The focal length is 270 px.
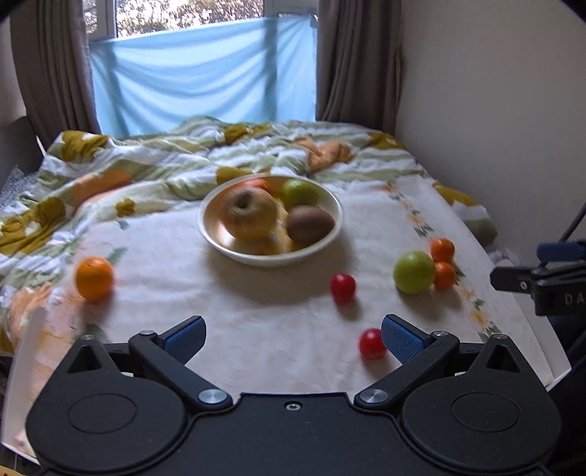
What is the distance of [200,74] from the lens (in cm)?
117.4

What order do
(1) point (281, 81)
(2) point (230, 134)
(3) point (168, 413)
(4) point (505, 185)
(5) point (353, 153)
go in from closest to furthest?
(3) point (168, 413)
(4) point (505, 185)
(5) point (353, 153)
(2) point (230, 134)
(1) point (281, 81)

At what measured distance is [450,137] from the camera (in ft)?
2.920

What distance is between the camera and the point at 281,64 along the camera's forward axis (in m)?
1.226

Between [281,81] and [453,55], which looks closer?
[453,55]

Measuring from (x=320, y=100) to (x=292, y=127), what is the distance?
0.322 metres

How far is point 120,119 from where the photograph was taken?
121.0cm

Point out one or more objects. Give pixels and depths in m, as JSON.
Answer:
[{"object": "white cloth", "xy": [278, 318], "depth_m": 0.278}]

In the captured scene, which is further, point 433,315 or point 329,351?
point 433,315

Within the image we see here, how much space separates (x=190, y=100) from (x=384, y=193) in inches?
51.59

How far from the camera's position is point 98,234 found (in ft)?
1.208

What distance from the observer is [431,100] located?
0.937 meters

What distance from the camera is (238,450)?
0.044 m

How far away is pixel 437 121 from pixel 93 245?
1239 mm

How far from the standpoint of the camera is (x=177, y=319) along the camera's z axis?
270mm

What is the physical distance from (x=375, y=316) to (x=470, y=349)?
20.2 centimetres

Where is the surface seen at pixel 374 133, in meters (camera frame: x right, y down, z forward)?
(0.374, -0.558, 1.126)

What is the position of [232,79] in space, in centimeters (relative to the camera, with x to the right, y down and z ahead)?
(-32.6, -95.6, 123.2)
